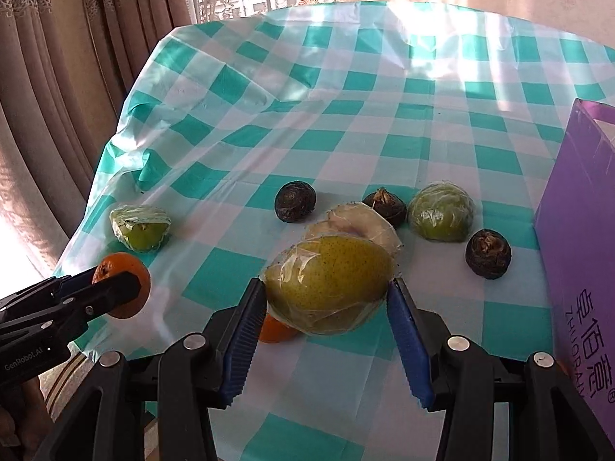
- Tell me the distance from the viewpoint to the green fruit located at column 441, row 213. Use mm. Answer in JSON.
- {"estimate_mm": 213}
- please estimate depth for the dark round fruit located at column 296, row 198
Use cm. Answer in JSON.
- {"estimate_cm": 25.0}
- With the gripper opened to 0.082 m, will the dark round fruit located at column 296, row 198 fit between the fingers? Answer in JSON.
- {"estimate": true}
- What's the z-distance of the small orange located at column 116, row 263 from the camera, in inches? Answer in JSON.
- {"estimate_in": 6.0}
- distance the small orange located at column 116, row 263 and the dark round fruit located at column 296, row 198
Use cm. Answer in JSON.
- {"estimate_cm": 15.2}
